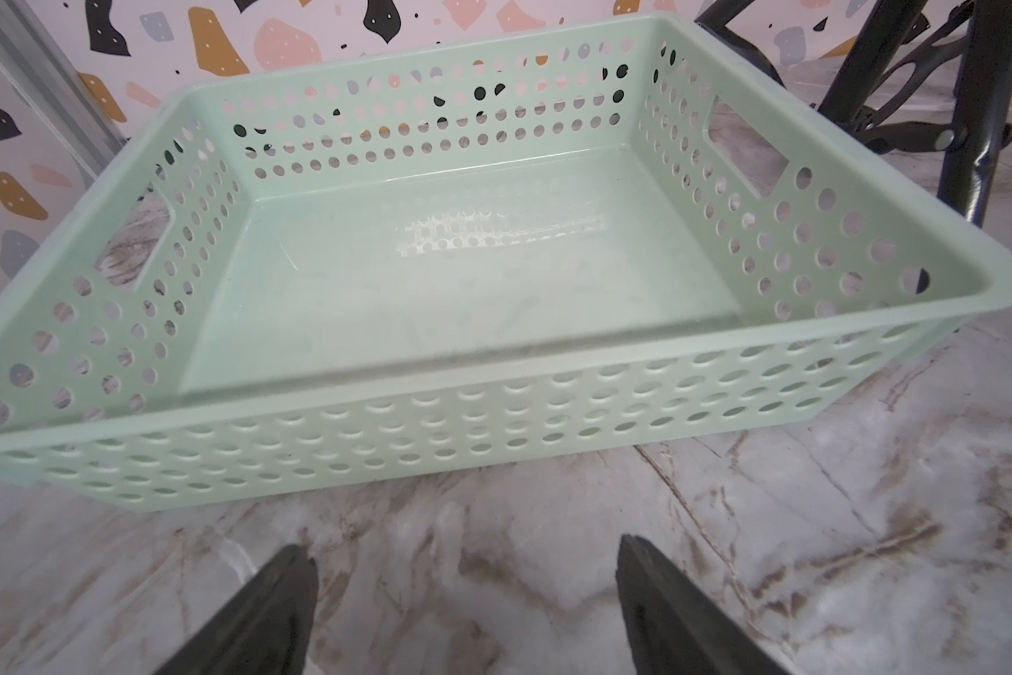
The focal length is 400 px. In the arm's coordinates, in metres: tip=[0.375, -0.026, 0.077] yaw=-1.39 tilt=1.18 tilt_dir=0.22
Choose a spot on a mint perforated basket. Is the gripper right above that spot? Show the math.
Mint perforated basket: pixel (472, 261)
Going straight down, the gripper lands at: (484, 603)
Error right in the picture ~ -0.002 m
Error up in the picture ~ 0.170 m
Picture right, in the arm's axes = (cos(yaw), sin(yaw)) = (cos(-1.39), sin(-1.39)) = (0.180, -0.984)
Picture up, in the arm's axes = (-sin(yaw), cos(yaw)) = (0.984, 0.180)
Move = error right * picture right + error up * picture up = -0.002 * (0.180, -0.984) + 0.170 * (0.984, 0.180) = (0.167, 0.033) m
New position = tip + move = (0.375, -0.026) + (0.167, 0.033) = (0.542, 0.007) m
Distance to move = sqrt(0.167**2 + 0.033**2) = 0.170 m
Lined up (within 0.02 m)? 0.170 >= 0.02, so no
